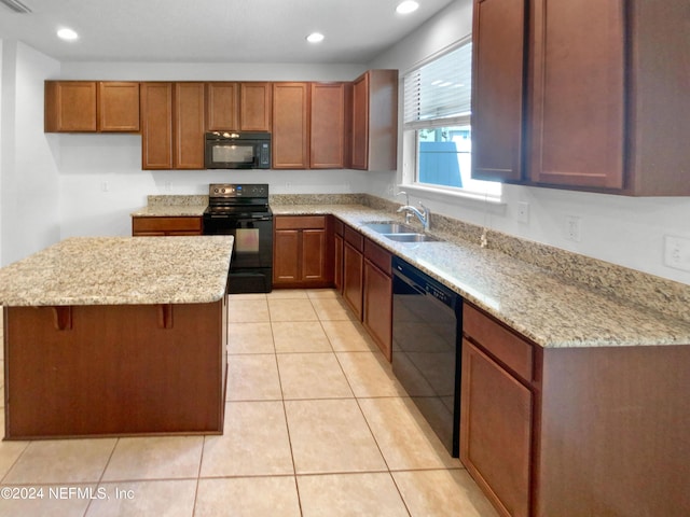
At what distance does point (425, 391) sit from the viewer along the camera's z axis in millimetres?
2869

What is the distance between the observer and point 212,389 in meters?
2.76

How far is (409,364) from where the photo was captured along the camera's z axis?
10.3 feet

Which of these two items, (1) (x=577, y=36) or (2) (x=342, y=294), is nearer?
(1) (x=577, y=36)

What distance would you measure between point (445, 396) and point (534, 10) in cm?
164

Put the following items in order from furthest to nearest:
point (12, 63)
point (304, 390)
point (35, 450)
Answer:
point (12, 63), point (304, 390), point (35, 450)

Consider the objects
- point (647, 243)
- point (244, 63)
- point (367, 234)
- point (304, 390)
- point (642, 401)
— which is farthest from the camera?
point (244, 63)

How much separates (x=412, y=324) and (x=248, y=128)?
369 cm

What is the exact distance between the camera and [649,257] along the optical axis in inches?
81.1

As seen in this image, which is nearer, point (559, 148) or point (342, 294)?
point (559, 148)

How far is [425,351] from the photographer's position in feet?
9.36

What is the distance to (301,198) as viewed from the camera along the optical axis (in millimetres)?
6535

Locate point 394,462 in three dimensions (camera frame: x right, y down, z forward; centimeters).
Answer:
(22, 92, 258)

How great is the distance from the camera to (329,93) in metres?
6.05

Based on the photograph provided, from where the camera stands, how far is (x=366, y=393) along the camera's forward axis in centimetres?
334

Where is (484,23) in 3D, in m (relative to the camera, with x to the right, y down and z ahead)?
(0.64, -1.08, 2.63)

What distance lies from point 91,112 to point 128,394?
4.07m

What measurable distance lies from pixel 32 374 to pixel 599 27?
2.71 meters

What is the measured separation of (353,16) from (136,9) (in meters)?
1.56

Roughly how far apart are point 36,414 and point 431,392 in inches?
73.7

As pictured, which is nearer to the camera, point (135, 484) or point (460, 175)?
point (135, 484)

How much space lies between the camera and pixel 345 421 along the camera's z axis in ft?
9.78

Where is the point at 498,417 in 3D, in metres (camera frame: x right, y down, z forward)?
(0.54, 0.56, 2.01)
